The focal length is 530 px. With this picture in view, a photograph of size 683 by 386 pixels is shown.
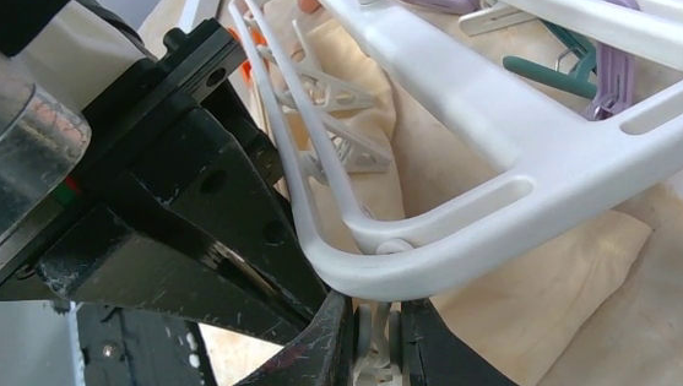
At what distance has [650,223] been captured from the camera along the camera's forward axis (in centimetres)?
20.5

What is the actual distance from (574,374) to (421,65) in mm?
136

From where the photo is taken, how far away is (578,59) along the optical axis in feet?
0.820

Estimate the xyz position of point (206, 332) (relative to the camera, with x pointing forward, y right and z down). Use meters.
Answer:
(0.367, -0.090, 0.095)

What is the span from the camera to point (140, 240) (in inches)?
4.87

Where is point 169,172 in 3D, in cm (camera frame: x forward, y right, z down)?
(12.4, -3.8, -0.4)

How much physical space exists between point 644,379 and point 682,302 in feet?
0.108

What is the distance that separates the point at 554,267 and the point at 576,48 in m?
0.113

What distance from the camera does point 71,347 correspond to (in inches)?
18.53

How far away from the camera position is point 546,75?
254 mm

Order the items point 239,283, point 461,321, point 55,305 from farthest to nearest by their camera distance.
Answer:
point 55,305, point 461,321, point 239,283

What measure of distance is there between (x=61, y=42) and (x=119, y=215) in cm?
4.0

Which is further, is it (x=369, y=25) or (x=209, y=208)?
(x=369, y=25)

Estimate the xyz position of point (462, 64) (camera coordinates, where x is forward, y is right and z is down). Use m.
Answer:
(0.172, 0.040, -0.042)

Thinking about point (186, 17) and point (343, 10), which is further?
point (186, 17)

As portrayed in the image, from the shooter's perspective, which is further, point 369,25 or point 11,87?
point 369,25

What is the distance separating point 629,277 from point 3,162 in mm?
210

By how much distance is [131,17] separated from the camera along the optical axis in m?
0.709

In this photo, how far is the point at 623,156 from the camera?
4.47 inches

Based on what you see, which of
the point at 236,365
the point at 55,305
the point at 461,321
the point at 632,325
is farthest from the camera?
the point at 55,305

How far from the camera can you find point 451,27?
31.8cm

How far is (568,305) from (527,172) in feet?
0.365

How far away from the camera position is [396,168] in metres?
0.308
